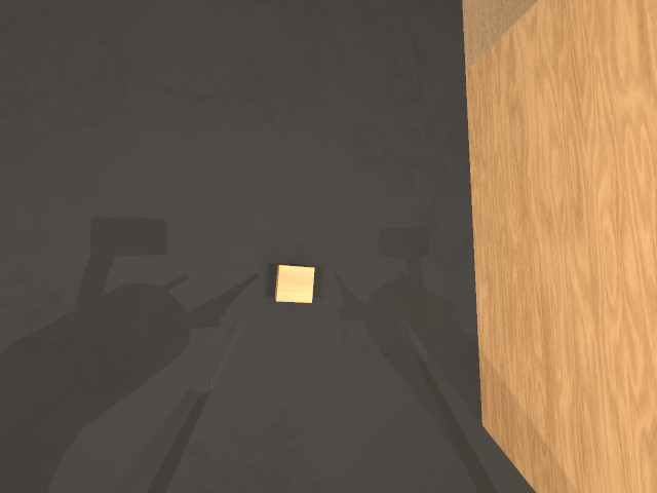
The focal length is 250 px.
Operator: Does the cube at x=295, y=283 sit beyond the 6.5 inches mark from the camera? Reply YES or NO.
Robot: YES
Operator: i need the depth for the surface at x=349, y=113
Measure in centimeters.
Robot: approx. 38.0 centimeters
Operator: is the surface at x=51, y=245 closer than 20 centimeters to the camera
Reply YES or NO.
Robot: NO
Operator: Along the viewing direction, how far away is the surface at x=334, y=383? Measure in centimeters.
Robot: approx. 33.8 centimeters
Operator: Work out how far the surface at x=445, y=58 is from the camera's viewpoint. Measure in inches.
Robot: approx. 17.1 inches
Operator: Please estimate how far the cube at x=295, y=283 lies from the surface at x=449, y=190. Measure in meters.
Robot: approx. 0.292 meters
